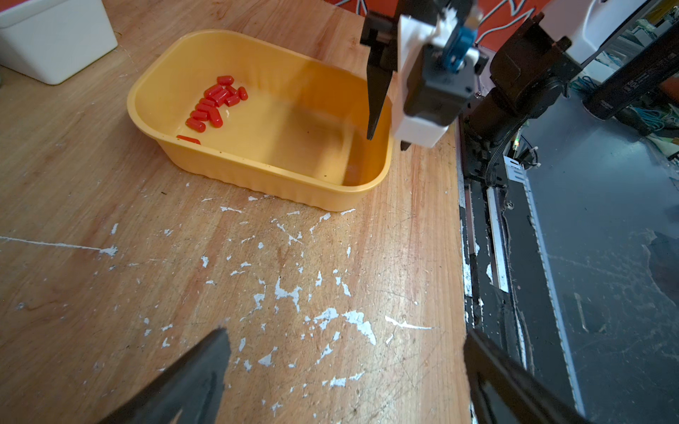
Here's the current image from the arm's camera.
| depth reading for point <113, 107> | 26.9cm |
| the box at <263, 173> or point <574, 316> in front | the box at <263, 173> |
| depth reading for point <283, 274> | 23.1cm |
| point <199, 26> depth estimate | 36.9cm |
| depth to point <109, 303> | 19.0cm |
